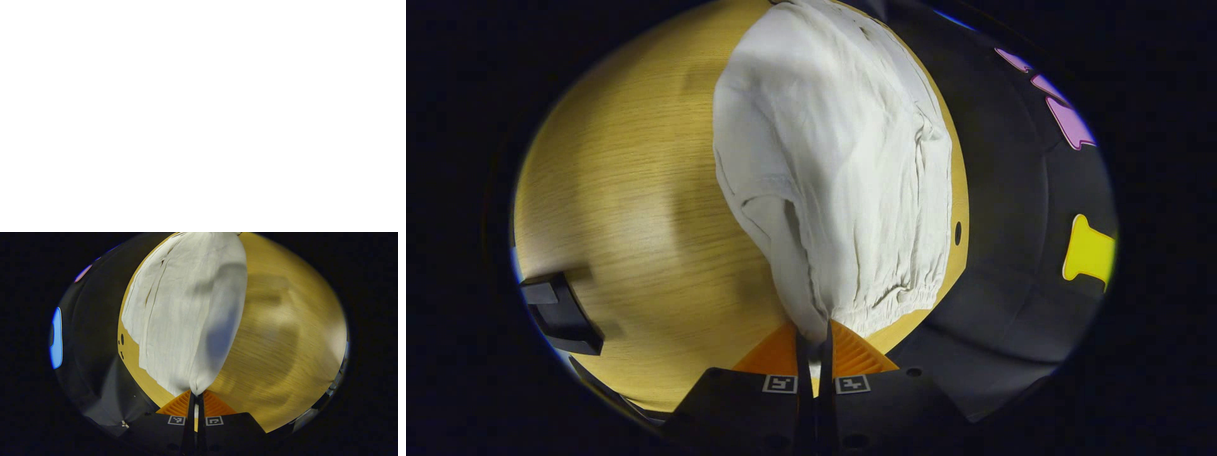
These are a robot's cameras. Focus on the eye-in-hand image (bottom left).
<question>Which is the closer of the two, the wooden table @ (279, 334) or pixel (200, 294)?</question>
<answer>The closer one is the wooden table @ (279, 334).</answer>
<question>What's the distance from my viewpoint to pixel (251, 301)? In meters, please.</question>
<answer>It's roughly 0.083 meters from the lens.</answer>
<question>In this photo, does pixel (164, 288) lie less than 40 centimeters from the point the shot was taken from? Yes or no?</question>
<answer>Yes</answer>
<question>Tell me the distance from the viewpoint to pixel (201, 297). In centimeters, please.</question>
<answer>Close to 11.3 centimeters.</answer>
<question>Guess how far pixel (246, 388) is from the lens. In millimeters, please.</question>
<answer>The camera is 99 millimeters from pixel (246, 388).</answer>
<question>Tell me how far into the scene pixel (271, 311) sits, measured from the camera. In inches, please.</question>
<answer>It's 2.9 inches away.</answer>
